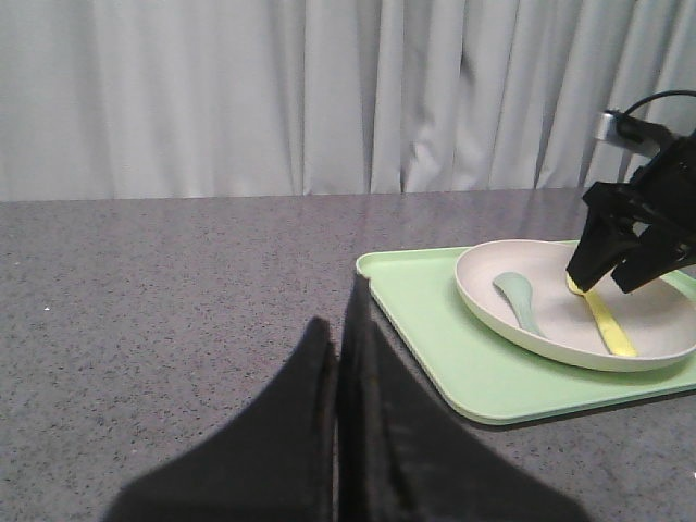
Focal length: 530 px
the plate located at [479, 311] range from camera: 0.474 meters
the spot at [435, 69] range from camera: 0.801 meters
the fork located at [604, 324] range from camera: 0.502 meters
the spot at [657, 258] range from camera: 0.468 meters
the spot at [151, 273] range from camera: 0.543 meters
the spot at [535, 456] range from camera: 0.358 meters
